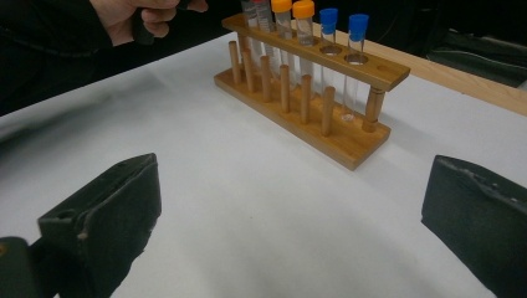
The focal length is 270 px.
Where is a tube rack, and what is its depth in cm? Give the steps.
Pixel: (346, 139)
Endpoints: (288, 131), (318, 39)
Size in the image = √((318 − 288)² + (131 − 39)²) = 97 px
Real size ≈ 10.4 cm
Depth = focal length × real size / size in the image = 270 × 10.4 / 97 = 28.9 cm
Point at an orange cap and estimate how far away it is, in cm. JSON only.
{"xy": [305, 14], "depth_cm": 26.1}
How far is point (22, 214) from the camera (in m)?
0.26
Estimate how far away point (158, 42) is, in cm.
51.2
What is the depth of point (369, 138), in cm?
27.9
